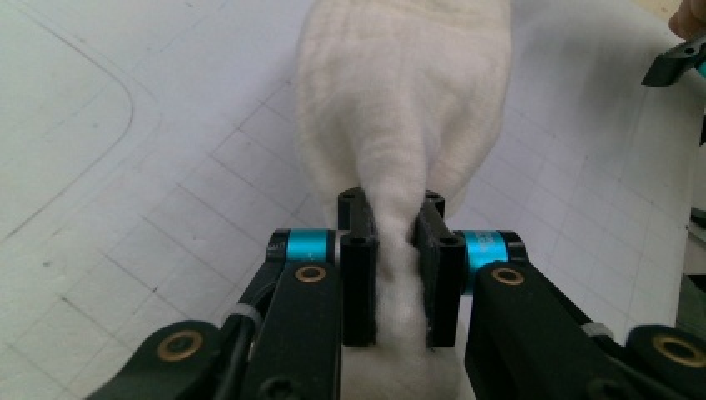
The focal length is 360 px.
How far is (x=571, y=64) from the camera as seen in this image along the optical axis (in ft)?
0.846

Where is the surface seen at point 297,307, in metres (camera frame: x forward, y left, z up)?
(0.061, 0.010, -0.018)

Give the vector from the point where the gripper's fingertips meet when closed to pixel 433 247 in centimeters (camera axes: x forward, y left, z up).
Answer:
(-3.5, -0.8, -0.3)

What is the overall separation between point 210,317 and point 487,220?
0.456ft

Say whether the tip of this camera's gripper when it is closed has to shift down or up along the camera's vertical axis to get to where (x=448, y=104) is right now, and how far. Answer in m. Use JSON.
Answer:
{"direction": "up", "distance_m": 0.041}

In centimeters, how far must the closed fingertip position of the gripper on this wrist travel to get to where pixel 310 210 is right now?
6.2

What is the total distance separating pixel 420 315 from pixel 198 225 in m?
0.109

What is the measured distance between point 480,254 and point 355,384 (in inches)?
1.59

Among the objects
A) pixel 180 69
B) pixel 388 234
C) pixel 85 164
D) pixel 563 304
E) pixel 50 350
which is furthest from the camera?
pixel 180 69

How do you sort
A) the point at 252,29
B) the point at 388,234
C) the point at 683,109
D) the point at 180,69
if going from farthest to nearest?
the point at 683,109
the point at 252,29
the point at 180,69
the point at 388,234

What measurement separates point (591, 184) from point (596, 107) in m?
0.065

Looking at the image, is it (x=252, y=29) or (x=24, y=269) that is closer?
(x=24, y=269)

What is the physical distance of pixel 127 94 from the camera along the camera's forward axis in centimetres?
17.0

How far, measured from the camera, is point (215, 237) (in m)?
0.153

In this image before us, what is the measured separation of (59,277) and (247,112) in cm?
10.4

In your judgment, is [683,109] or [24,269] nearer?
[24,269]

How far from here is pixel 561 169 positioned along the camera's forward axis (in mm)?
215

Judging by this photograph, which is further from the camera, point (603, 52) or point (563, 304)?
point (603, 52)

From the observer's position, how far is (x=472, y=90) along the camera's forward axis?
134 millimetres

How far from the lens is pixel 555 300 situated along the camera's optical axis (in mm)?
62

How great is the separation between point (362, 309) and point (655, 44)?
1.167 ft

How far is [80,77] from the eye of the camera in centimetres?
16.8

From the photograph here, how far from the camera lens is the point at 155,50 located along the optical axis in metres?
0.183

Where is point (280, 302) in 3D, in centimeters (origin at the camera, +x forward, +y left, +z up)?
(6.2, 1.3, -1.8)

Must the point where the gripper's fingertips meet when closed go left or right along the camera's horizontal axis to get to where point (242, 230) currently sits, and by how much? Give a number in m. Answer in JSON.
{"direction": "left", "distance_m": 0.058}

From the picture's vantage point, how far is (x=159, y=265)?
144 mm

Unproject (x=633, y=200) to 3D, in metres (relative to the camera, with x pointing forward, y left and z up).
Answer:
(0.218, -0.171, 0.000)
